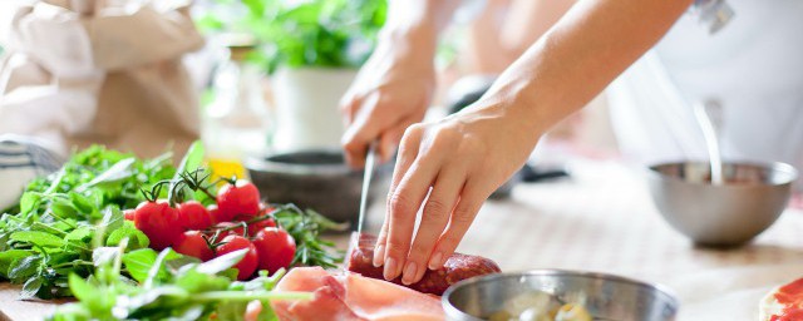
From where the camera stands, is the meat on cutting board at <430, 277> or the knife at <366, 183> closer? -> meat on cutting board
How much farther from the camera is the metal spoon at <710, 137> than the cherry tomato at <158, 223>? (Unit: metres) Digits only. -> 0.40
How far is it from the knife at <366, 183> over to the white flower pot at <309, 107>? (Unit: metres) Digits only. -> 0.55
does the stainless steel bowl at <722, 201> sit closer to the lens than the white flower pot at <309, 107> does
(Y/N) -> Y
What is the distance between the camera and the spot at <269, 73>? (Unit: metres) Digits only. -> 2.02
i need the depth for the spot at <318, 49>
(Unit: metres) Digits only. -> 1.96
